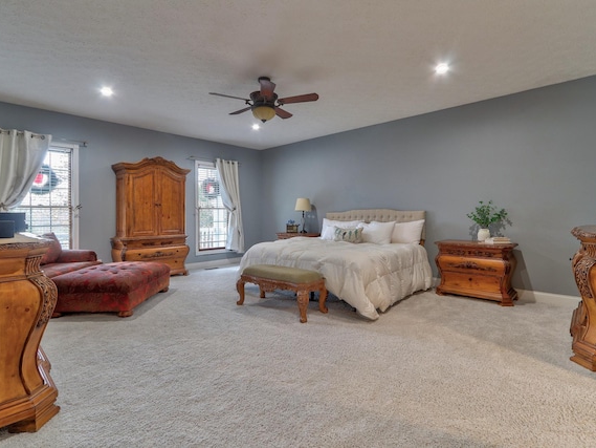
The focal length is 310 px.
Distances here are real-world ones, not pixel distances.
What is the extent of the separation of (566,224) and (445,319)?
82.2 inches

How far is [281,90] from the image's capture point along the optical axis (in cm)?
399

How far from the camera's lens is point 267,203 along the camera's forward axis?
25.3 feet

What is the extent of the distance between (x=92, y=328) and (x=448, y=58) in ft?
14.7

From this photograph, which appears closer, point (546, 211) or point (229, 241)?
point (546, 211)

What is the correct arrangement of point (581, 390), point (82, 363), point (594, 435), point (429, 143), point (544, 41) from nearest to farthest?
point (594, 435)
point (581, 390)
point (82, 363)
point (544, 41)
point (429, 143)

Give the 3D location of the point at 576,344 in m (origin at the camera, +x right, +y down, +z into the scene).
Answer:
(2.07, 0.89, 2.38)

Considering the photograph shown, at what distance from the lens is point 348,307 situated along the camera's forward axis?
12.5ft

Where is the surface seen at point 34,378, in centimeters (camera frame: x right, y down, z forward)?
(-138, 80, 161)

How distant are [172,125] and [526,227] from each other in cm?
573

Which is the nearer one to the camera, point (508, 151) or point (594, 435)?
point (594, 435)

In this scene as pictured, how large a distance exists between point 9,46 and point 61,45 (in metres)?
0.50

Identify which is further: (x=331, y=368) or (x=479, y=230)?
(x=479, y=230)

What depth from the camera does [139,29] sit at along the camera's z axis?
2.70 metres

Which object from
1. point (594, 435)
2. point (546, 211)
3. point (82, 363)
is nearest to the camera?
point (594, 435)

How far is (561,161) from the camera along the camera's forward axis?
3.97 m

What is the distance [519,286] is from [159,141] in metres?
6.39

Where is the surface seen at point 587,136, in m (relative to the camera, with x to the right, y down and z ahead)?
(3.44, -1.04, 3.81)

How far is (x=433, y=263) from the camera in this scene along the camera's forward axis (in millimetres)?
5050

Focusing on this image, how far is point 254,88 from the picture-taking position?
393 centimetres

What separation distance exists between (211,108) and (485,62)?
11.6 feet

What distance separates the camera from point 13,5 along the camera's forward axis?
2.36 metres

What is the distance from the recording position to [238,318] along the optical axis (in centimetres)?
338
